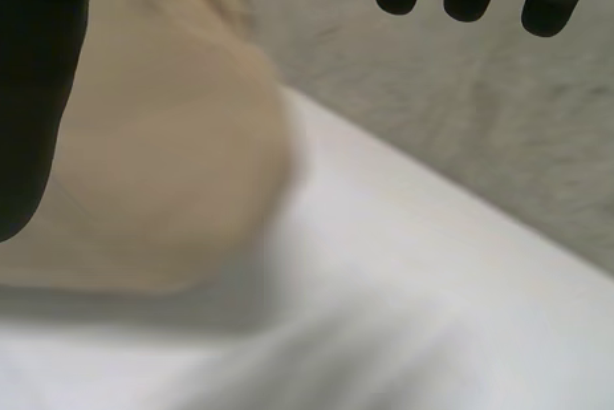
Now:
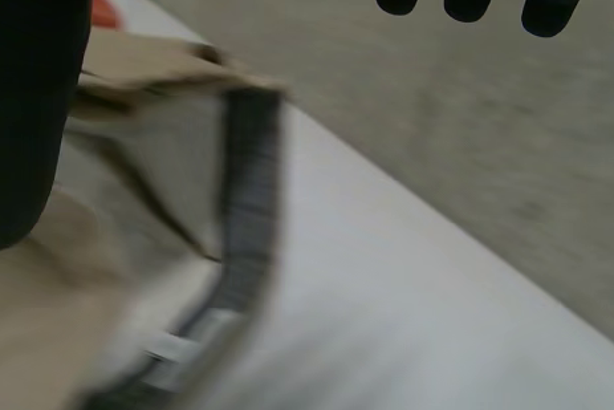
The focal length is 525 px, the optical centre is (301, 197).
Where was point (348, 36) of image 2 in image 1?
[385, 35]
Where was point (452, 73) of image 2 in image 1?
[507, 61]
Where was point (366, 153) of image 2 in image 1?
[415, 159]
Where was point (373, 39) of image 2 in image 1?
[413, 34]
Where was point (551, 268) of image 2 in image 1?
out of view
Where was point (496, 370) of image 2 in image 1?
out of view
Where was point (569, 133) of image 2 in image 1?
out of view
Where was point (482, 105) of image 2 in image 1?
[545, 92]
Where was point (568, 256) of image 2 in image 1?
out of view
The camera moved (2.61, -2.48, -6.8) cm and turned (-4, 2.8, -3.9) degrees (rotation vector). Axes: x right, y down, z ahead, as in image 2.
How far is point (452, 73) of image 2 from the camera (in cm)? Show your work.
Same point in image 1: (507, 61)
Lens distortion: small
Corrected for the turn = (507, 61) rotated by (4, -2.8, 3.9) degrees = (492, 38)
Disparity in x = 492 - 452 = 40 px
Pixels from centre = 492 - 301 = 191 px
Depth = (focal length · move right - pixels from centre · move ahead) / disparity = (525 · 2.61 - 191 · (-6.8)) / 40 = (1370.25 - (-1298.8)) / 40 = 2669.05 / 40 = 66.7 cm
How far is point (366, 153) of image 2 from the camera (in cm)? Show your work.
Same point in image 1: (415, 159)
Lens distortion: small
Corrected for the turn = (415, 159) rotated by (4, -2.8, 3.9) degrees = (393, 129)
Disparity in x = 393 - 366 = 27 px
Pixels from centre = 393 - 301 = 92 px
Depth = (focal length · move right - pixels from centre · move ahead) / disparity = (525 · 2.61 - 92 · (-6.8)) / 27 = (1370.25 - (-625.6)) / 27 = 1995.85 / 27 = 73.9 cm
